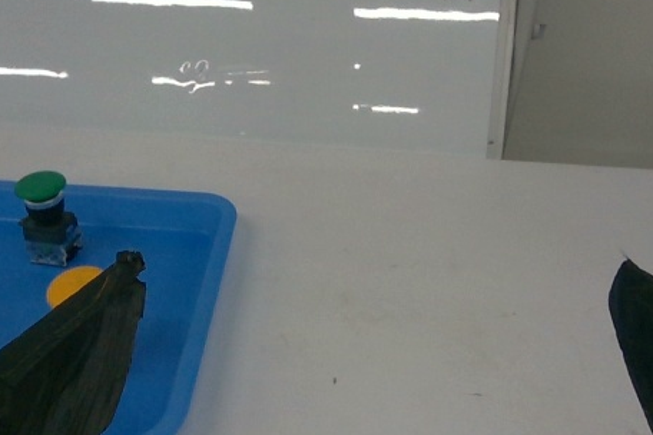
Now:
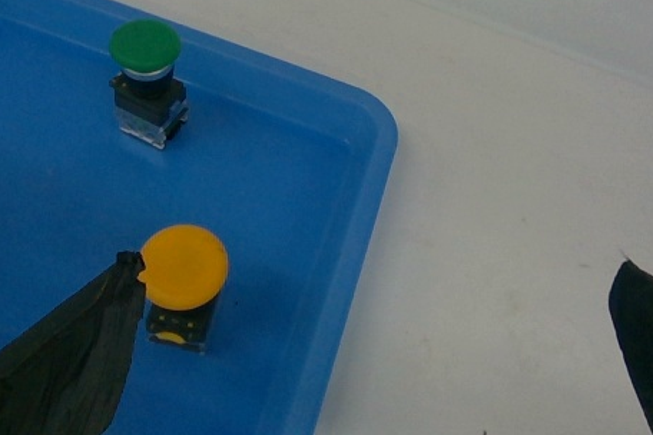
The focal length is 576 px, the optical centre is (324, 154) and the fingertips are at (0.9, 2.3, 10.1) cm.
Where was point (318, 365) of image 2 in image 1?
[193, 355]
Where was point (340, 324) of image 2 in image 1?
[205, 329]
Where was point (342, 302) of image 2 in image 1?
[205, 317]
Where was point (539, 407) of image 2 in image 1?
[372, 354]
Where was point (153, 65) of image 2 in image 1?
[48, 194]
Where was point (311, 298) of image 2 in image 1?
[185, 324]
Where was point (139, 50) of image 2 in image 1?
[37, 187]
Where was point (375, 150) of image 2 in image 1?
[220, 225]
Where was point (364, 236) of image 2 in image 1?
[217, 277]
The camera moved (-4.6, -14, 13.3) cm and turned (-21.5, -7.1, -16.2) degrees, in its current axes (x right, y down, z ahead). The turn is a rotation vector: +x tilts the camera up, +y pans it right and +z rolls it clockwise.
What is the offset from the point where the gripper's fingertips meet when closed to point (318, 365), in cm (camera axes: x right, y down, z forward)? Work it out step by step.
In image 1: (193, 355)
Lens distortion: small
With the camera's turn undone = (193, 355) rotated by (21.5, 7.1, 16.2) degrees = (253, 101)
Disparity in y = 101 - 365 = -264 px
Pixels from centre = 101 - 154 = -53 px
Depth = (focal length * move down - pixels from centre * move ahead) / disparity = (576 * (-14) - (-53) * 13.3) / (-264) = (-8064 - (-704.9)) / (-264) = -7359.1 / (-264) = 27.9 cm
Right of the camera = (x - centre x) * depth / focal length = (318 - 324) * 27.9 / 576 = -0.3 cm
Down from the camera = (y - centre y) * depth / focal length = (365 - 154) * 27.9 / 576 = 10.2 cm
From the fingertips = (right, down, depth) - fingertips = (-0.3, 10.2, 27.9) - (0.9, 2.3, 10.1) = (-1.2, 7.9, 17.8) cm
Between the fingers? no
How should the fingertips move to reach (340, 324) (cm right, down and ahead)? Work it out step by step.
In image 1: (205, 329)
Lens distortion: small
With the camera's turn undone = (205, 329) rotated by (21.5, 7.1, 16.2) degrees = (268, 81)
Disparity in y = 81 - 324 = -243 px
Pixels from centre = 81 - 154 = -73 px
Depth = (focal length * move down - pixels from centre * move ahead) / disparity = (576 * (-14) - (-73) * 13.3) / (-243) = (-8064 - (-970.9)) / (-243) = -7093.1 / (-243) = 29.2 cm
Right of the camera = (x - centre x) * depth / focal length = (340 - 324) * 29.2 / 576 = 0.8 cm
Down from the camera = (y - centre y) * depth / focal length = (324 - 154) * 29.2 / 576 = 8.6 cm
From the fingertips = (right, down, depth) - fingertips = (0.8, 8.6, 29.2) - (0.9, 2.3, 10.1) = (-0.1, 6.3, 19.1) cm
Between the fingers? no
